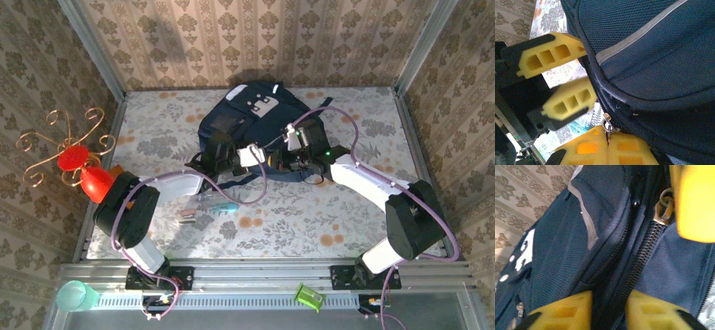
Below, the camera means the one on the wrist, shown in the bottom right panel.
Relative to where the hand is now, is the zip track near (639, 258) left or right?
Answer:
I'm going with right.
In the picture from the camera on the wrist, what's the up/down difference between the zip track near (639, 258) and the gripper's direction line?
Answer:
Shift 31 millimetres up to line up.
